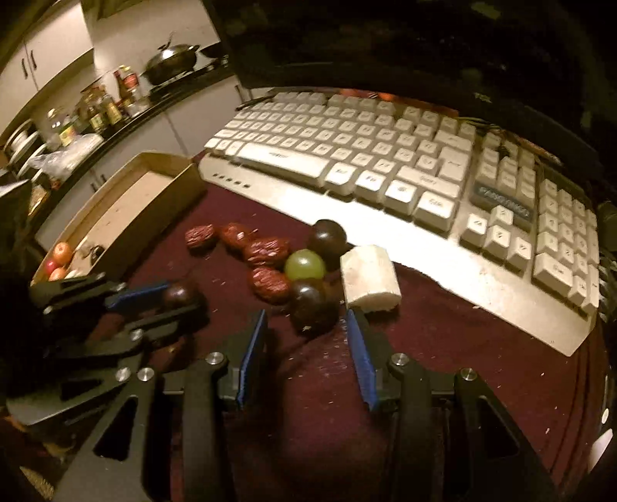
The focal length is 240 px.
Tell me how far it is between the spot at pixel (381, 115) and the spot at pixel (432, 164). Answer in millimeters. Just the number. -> 76
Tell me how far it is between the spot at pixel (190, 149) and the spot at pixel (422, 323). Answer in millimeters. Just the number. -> 1077
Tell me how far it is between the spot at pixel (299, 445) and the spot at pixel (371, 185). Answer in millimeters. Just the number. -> 163
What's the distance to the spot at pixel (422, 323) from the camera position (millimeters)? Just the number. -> 117
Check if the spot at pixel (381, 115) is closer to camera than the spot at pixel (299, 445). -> no
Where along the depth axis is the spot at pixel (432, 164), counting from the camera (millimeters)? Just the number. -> 148
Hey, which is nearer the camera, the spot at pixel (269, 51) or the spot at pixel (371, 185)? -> spot at pixel (371, 185)
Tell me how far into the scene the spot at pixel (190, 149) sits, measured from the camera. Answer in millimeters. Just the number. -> 882
